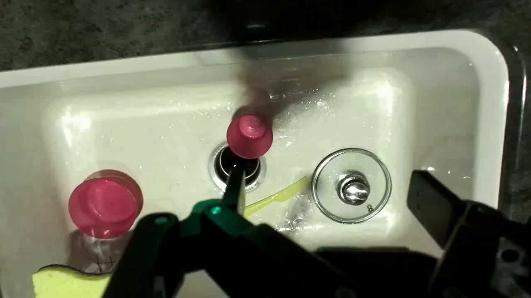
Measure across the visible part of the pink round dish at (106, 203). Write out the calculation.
Real span ~ 12.9 cm
Opposite edges: (80, 230), (131, 179)
Span in pixels = sqrt((131 - 80)**2 + (230 - 179)**2) = 72 px
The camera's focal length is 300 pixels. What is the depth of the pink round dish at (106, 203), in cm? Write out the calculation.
Distance from the camera = focal length * real span / span in pixels = 300 * 12.9 / 72 = 53.8 cm
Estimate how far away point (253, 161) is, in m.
0.592
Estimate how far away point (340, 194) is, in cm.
56.9
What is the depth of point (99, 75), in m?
0.356
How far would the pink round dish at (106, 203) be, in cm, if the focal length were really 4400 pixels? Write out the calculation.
Distance from the camera = focal length * real span / span in pixels = 4400 * 12.9 / 72 = 788.3 cm
